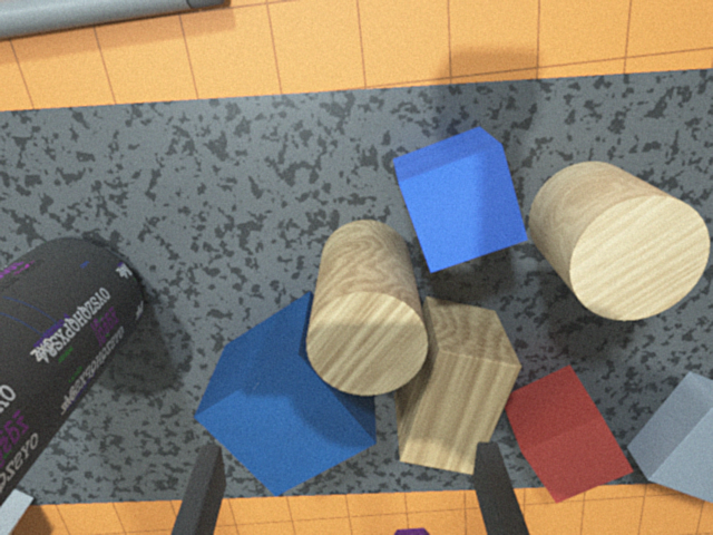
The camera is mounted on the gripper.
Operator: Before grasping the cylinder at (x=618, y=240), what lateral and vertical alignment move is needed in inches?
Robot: right 3.4 and up 0.6
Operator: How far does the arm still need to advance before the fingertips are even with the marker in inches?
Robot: 4.6
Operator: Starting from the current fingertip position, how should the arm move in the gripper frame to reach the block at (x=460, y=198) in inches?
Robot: right 1.5, up 1.0 and forward 3.5
